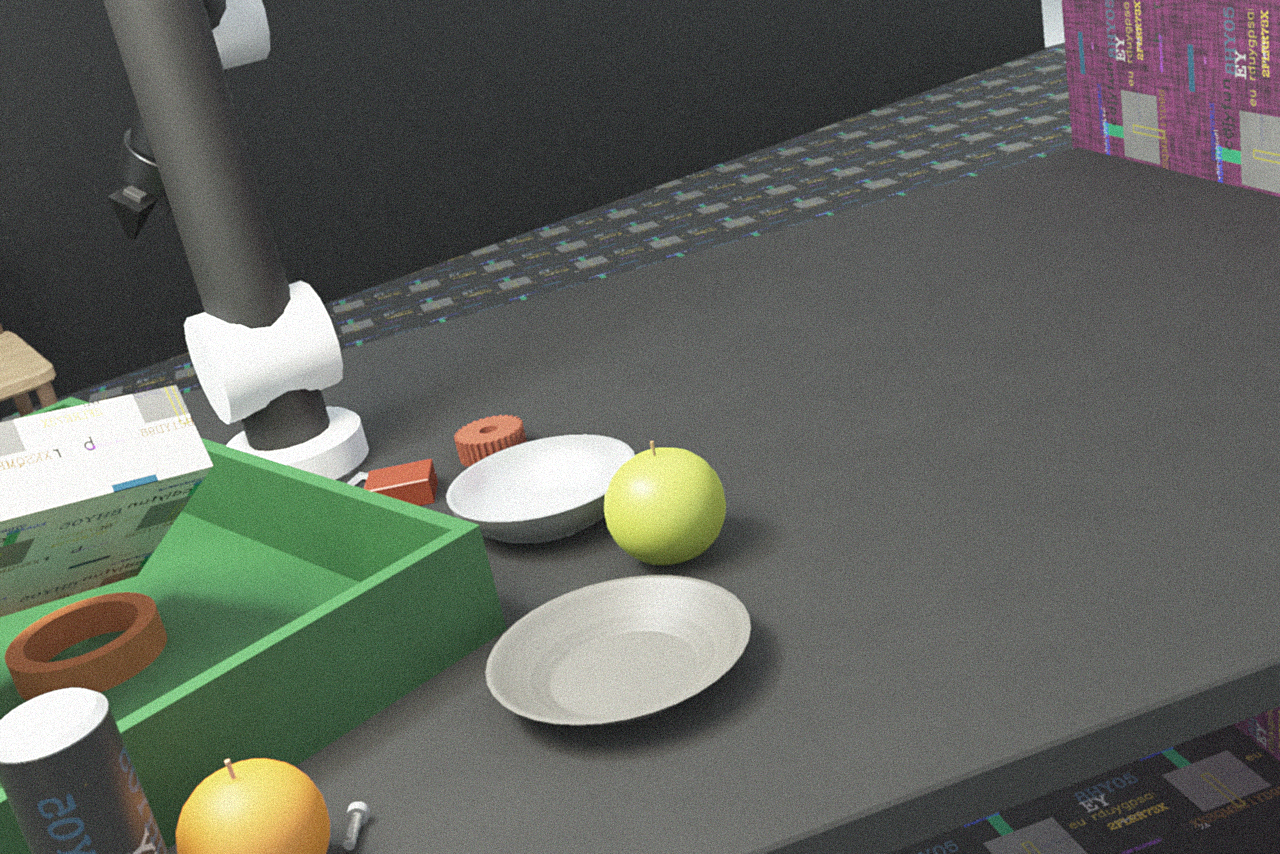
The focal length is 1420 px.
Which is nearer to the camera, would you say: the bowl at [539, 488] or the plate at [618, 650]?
The plate.

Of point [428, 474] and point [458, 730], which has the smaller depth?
Point [458, 730].

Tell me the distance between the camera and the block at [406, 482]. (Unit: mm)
1095mm.

